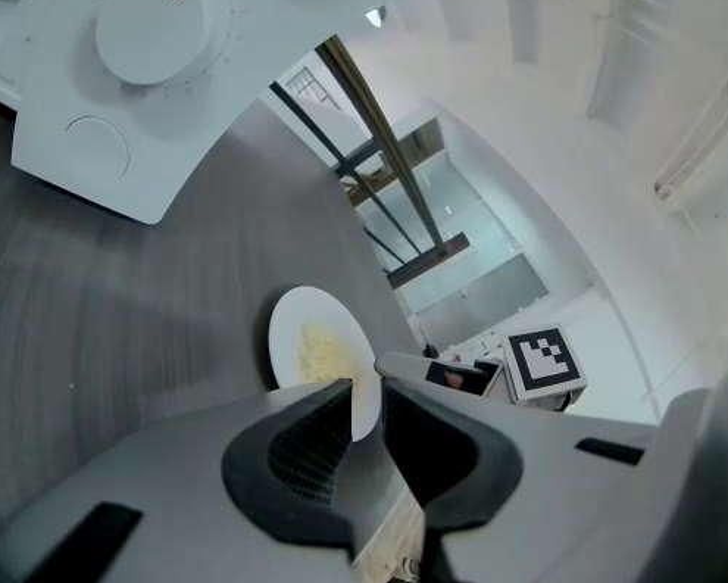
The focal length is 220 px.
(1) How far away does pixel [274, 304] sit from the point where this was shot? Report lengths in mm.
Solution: 201
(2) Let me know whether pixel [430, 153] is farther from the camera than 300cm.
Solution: yes
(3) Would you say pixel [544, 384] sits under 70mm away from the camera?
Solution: no
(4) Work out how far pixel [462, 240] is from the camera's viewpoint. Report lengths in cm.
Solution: 226.9
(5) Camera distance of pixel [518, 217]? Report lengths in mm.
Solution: 3068
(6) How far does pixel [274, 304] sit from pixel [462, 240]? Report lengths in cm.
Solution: 243.8
